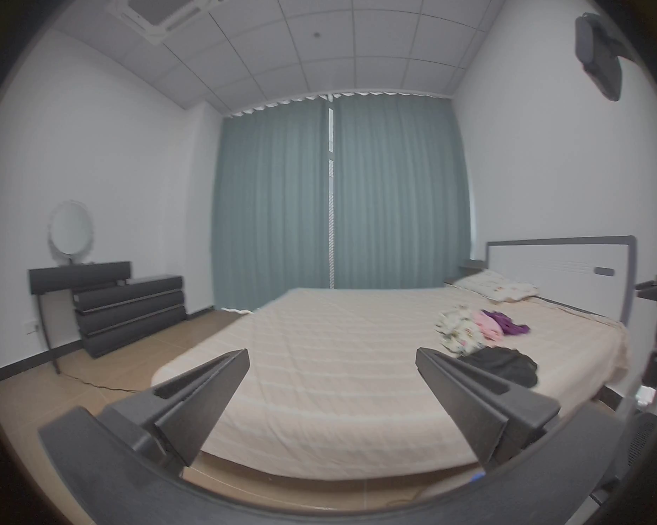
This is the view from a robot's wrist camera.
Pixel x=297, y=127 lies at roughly 2.00 m from the camera.
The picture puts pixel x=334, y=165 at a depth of 1.98 m.
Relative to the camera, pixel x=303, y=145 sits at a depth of 2.01 m.
